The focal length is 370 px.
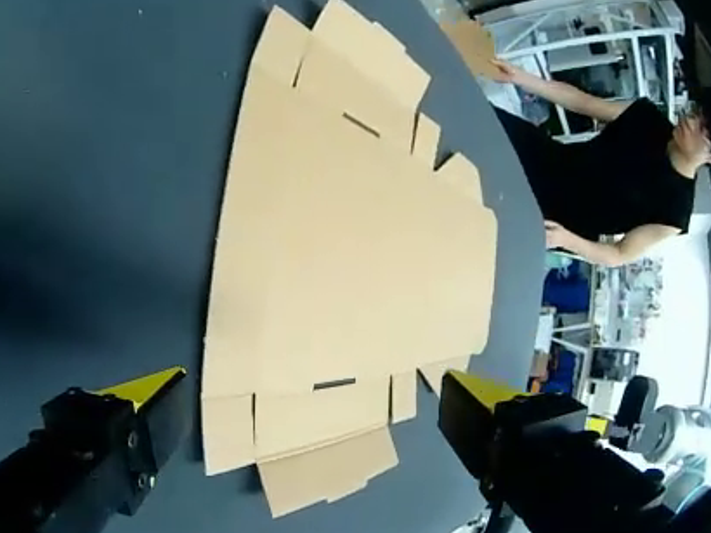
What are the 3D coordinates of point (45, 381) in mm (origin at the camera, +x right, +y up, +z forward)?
(-131, -53, 110)

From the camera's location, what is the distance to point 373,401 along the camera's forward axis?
0.285 meters

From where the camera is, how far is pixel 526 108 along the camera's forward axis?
2796 millimetres

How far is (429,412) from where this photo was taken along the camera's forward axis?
1.190ft

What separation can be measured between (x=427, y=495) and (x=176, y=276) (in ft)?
1.323

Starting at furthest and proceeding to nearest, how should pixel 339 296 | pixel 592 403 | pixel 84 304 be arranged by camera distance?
pixel 592 403 > pixel 339 296 > pixel 84 304

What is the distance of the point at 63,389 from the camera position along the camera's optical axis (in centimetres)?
11.7

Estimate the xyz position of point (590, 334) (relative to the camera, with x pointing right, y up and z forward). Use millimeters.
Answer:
(2758, -816, 3598)

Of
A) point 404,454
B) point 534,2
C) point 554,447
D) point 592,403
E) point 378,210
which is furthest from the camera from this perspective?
point 592,403

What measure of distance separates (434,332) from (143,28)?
34.2 cm

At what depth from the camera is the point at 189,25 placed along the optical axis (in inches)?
6.04

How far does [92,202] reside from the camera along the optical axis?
0.127m

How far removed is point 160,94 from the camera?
5.80 inches

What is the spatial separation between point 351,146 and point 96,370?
0.215 m

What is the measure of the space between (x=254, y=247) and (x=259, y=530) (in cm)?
19.5

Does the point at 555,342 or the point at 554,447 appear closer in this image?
the point at 554,447

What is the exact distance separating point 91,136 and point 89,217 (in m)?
0.037

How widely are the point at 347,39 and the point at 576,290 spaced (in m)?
4.453

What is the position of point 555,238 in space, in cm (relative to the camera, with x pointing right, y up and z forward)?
(52.9, 6.5, 86.1)

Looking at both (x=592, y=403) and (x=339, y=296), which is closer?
(x=339, y=296)

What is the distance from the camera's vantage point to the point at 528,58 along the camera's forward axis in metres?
2.330

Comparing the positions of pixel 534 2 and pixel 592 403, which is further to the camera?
pixel 592 403

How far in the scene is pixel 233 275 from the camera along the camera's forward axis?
7.26 inches
